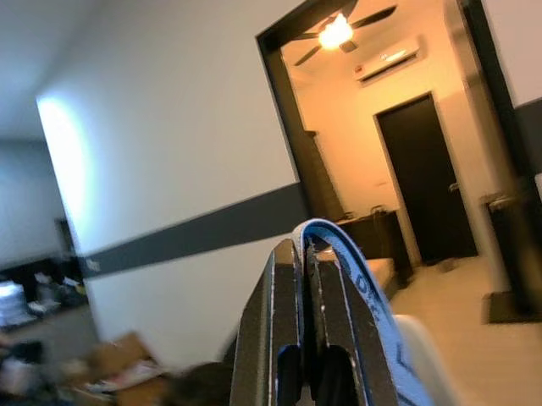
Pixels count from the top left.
How far from the camera would you say the spot at column 291, row 277 is? Measure in millimeters. 82
For the log: distance between the spot at column 376, row 341 and the spot at column 292, row 320? Measure in millimeters. 17
Give the depth of the spot at column 376, row 341 relative to the camera. Measure in millimeters. 70
Estimate the camera's range to the spot at column 367, row 273. Measure in millimeters. 151
